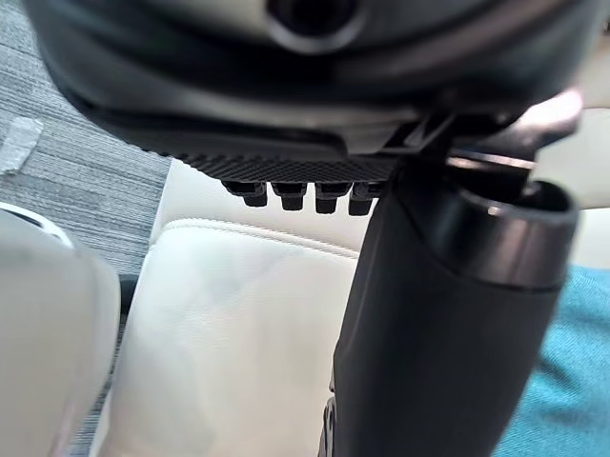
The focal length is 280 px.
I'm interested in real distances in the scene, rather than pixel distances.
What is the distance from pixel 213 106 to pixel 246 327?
0.210 m

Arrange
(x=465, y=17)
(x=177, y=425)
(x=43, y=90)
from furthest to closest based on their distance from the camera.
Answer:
(x=43, y=90) → (x=177, y=425) → (x=465, y=17)

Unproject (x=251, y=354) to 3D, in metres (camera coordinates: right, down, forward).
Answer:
(-0.053, 0.089, 0.226)

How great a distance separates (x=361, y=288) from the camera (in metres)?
0.065

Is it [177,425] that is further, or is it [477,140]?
[177,425]

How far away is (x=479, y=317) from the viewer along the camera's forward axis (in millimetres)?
44

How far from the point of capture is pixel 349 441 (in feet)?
0.228

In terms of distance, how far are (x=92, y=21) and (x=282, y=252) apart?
21.5 centimetres

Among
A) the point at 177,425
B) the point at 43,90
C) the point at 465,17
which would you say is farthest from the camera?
the point at 43,90

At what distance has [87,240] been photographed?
0.506 metres

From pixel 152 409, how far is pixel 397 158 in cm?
26.1

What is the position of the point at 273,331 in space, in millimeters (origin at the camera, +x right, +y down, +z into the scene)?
(-37, 73, 234)

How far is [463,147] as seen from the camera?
1.87 inches

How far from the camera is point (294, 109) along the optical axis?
0.145 feet

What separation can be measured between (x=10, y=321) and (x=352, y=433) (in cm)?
23.3

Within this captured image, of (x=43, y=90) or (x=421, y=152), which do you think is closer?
(x=421, y=152)

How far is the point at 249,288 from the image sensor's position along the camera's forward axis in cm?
23.6

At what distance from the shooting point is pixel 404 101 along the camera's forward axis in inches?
1.66

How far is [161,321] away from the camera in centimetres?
23.8

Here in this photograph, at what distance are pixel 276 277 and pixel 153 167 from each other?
1.569 ft

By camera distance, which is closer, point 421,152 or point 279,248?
point 421,152

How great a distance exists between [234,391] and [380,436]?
0.626 ft

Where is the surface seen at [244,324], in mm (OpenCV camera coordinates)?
(-59, 65, 230)
